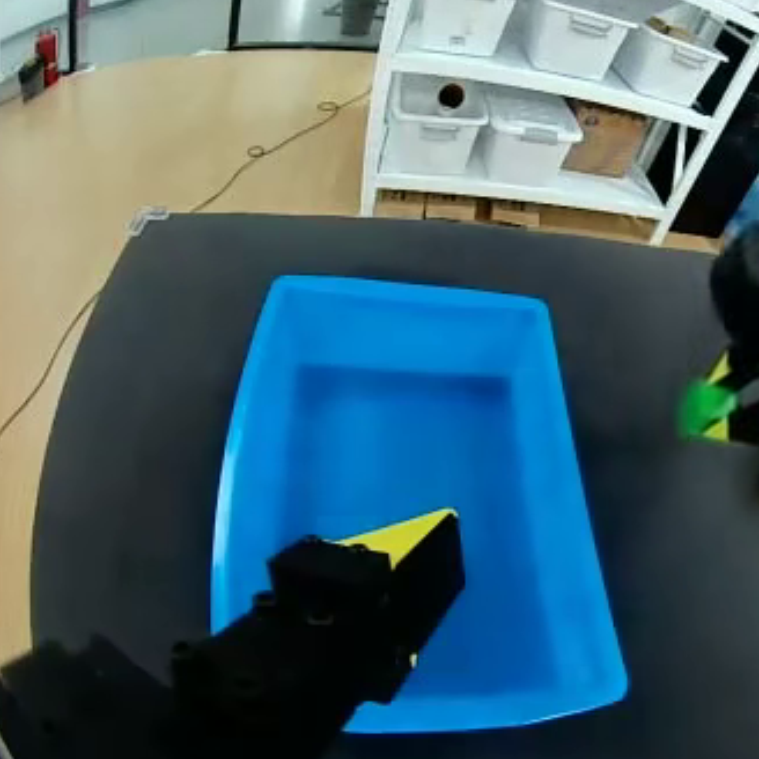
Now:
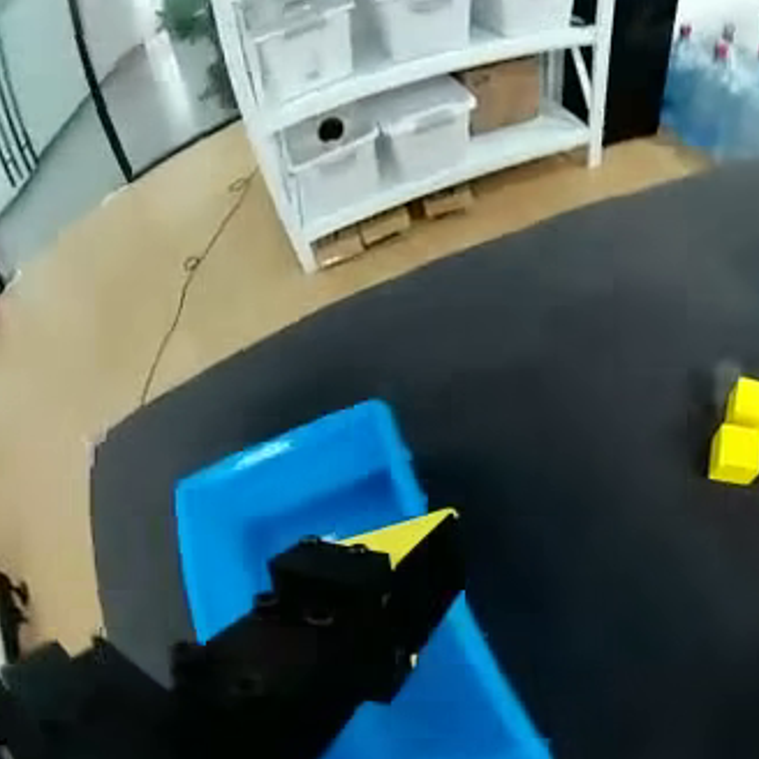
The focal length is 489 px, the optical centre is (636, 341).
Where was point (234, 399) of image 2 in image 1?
[335, 251]
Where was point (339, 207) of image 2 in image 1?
[419, 170]
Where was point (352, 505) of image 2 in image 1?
[438, 394]
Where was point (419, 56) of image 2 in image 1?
[555, 72]
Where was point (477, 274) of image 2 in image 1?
[606, 261]
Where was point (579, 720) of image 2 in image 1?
hidden
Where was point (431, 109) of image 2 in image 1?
[541, 125]
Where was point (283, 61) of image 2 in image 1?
[438, 12]
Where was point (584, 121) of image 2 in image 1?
[662, 199]
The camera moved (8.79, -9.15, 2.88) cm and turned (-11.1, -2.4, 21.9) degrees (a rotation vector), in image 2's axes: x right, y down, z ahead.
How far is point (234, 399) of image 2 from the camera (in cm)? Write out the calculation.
Same point in image 1: (335, 251)
Lens distortion: too large to triangulate
Depth ≈ 30.6 cm
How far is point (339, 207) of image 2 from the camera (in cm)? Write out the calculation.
Same point in image 1: (419, 170)
Lens distortion: too large to triangulate
Depth ≈ 125.8 cm
